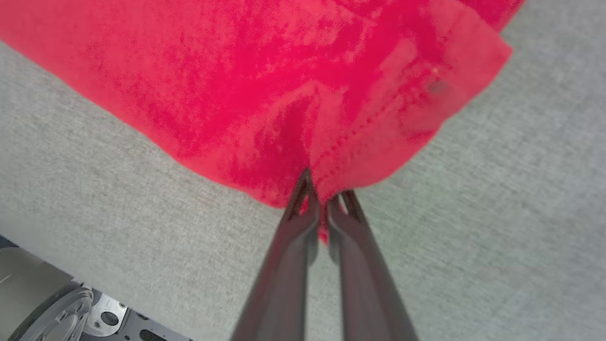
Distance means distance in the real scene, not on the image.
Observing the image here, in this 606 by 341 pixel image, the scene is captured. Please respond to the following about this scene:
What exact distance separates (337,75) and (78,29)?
0.313 feet

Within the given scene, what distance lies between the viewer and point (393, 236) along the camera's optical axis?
0.382ft

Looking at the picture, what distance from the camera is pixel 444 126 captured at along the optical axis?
0.099 metres

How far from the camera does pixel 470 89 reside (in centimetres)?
9.0

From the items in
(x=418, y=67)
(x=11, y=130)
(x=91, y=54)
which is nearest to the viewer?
(x=418, y=67)

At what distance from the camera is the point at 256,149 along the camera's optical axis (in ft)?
0.341

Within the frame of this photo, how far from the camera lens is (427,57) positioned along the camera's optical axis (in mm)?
87

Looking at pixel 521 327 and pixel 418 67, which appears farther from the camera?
pixel 521 327

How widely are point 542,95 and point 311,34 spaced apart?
0.079 metres

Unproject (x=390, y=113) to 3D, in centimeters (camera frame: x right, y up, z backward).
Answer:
(2.8, 1.8, -9.2)

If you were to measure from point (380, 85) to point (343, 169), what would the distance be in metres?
0.029

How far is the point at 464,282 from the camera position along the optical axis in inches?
4.68

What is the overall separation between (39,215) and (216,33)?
135 millimetres

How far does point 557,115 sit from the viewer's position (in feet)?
0.306

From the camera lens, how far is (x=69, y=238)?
154 millimetres

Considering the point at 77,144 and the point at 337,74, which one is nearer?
the point at 337,74

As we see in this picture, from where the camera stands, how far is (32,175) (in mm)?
140

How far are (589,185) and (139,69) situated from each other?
169mm

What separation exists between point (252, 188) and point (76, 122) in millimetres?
79

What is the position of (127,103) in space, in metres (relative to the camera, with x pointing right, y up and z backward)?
(-0.066, 0.025, -0.113)

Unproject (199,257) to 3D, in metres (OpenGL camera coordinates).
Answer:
(-0.047, -0.039, -0.138)

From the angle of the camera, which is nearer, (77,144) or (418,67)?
(418,67)

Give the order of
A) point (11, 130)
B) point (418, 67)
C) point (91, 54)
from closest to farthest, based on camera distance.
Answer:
point (418, 67) < point (91, 54) < point (11, 130)
